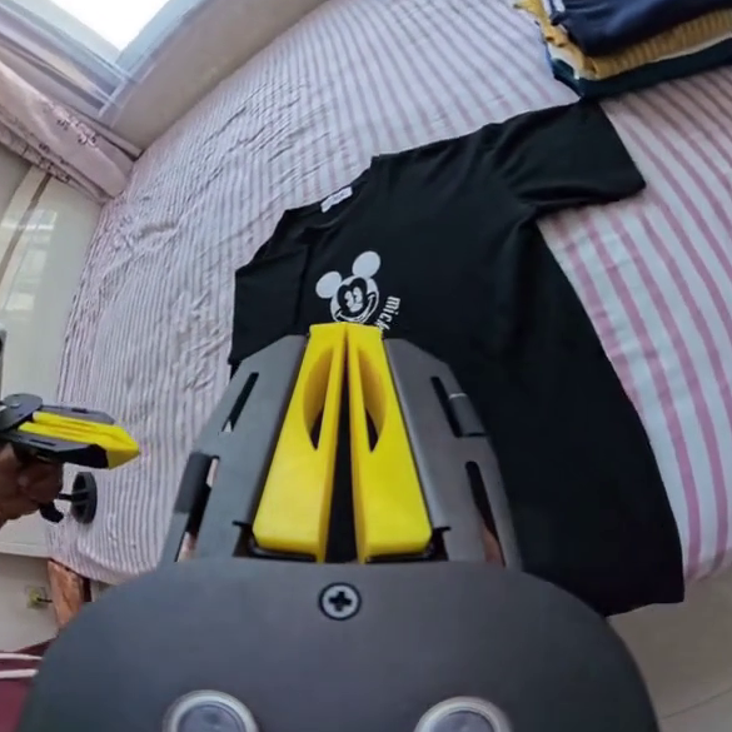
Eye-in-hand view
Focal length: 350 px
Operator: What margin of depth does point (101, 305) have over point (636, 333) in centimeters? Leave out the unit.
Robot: 80.4
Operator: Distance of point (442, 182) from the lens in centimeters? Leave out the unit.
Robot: 49.4
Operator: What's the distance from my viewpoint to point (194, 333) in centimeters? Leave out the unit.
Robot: 74.6
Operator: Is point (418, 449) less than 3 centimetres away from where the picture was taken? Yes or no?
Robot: No
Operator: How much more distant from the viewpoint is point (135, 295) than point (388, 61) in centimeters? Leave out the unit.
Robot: 33.3
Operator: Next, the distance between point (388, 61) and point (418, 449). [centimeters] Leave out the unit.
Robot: 93.2
